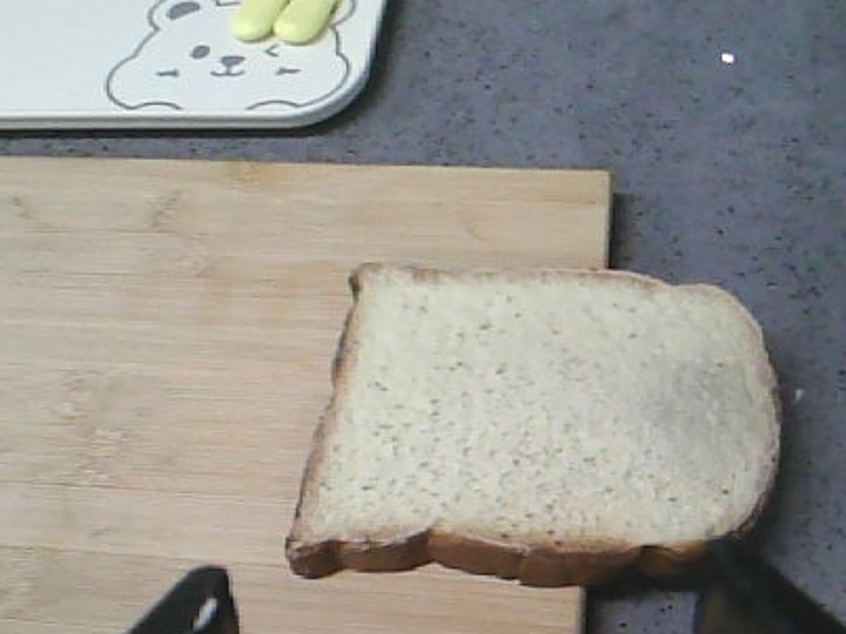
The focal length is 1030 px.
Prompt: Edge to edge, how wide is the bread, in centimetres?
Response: Something like 13.5 cm.

